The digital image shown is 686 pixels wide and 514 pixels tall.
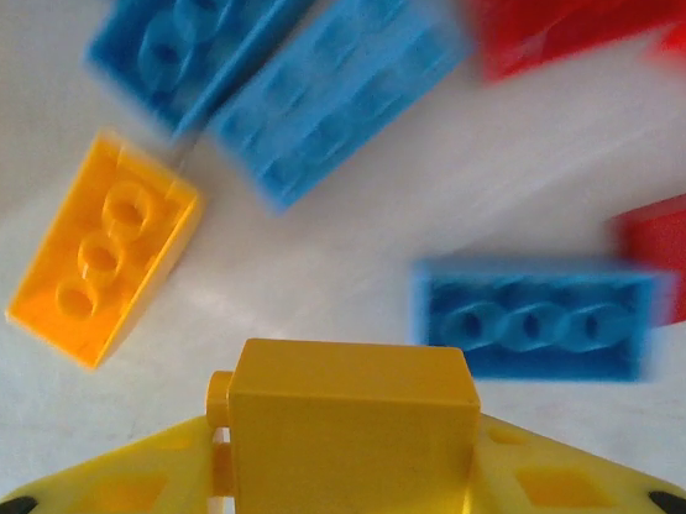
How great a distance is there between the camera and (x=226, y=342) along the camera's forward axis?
16.4 cm

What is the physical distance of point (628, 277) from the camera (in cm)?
12.8

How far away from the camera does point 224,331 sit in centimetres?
16.3

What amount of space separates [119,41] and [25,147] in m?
0.06

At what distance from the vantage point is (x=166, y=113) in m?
0.13

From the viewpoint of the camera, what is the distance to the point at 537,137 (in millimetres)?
144

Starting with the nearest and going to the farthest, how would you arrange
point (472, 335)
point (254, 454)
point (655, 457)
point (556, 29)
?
point (254, 454) → point (556, 29) → point (472, 335) → point (655, 457)

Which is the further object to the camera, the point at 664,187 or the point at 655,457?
the point at 655,457

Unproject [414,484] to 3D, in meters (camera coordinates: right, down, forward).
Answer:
(0.012, 0.037, 0.078)

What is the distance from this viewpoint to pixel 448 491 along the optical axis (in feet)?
0.26

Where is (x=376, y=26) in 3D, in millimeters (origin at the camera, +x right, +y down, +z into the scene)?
(8, -57, 120)

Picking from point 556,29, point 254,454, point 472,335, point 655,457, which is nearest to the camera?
point 254,454

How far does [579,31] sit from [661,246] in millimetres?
62

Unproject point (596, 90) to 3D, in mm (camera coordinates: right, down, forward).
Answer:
(73, -48, 140)

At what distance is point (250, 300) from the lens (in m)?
0.16

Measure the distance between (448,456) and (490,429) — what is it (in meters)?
0.01

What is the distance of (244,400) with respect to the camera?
0.07 m

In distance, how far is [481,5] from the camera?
0.12 metres

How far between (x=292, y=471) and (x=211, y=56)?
0.10 m

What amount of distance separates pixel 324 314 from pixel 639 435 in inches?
4.49

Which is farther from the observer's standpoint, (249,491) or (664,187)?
(664,187)

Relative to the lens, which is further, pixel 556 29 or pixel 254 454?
pixel 556 29

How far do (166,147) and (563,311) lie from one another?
126 millimetres
